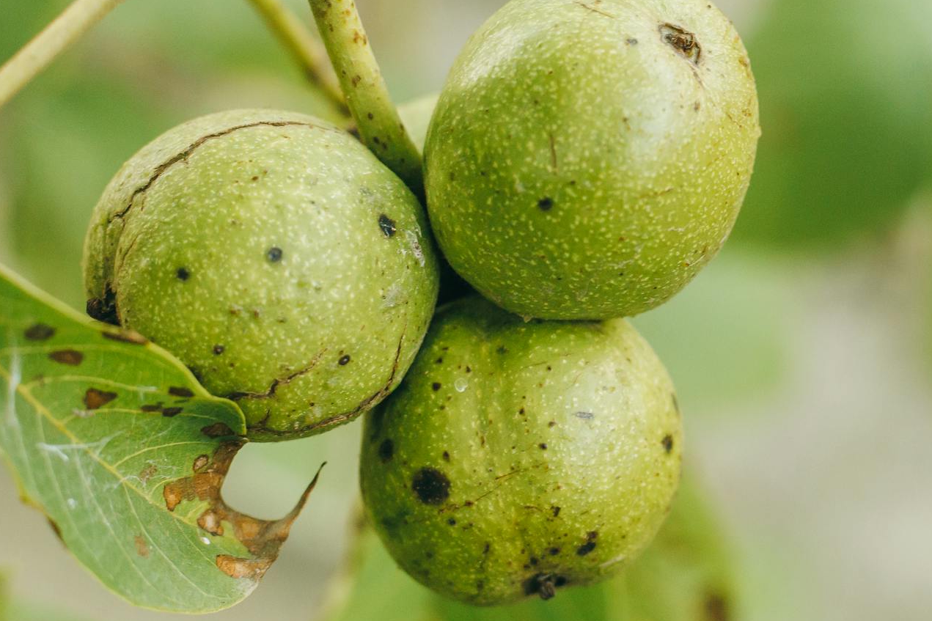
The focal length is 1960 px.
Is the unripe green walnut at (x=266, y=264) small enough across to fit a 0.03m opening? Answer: no
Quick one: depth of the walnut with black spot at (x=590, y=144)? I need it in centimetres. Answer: Depth: 26.3cm.
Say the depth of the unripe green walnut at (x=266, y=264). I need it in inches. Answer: 10.2in, roughly.
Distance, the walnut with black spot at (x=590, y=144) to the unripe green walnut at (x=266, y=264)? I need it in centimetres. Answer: Close to 4.6cm.
